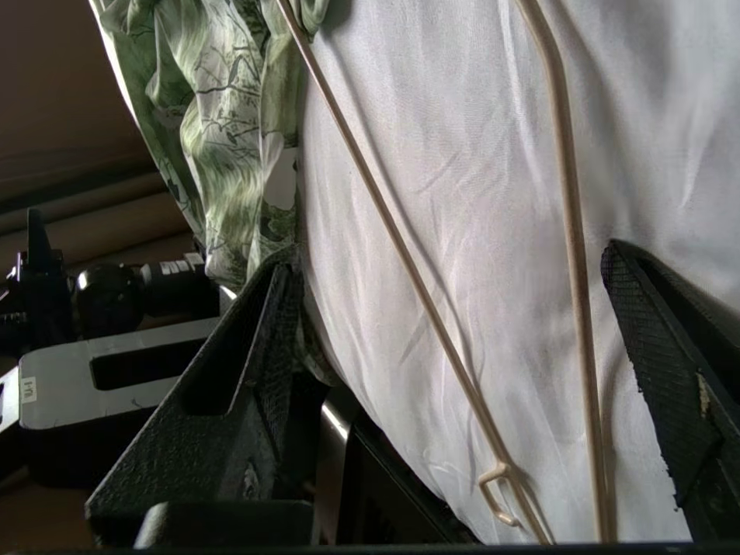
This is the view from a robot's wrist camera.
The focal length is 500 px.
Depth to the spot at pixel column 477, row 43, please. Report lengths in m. approx. 0.128m
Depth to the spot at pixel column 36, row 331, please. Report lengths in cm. approx. 71.1cm
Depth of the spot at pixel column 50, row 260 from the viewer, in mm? approx. 696mm
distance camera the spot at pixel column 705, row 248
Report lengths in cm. approx. 9.1cm
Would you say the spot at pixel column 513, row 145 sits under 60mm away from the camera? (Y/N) N
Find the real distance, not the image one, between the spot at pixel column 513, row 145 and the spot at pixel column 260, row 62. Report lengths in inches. approx. 7.1in
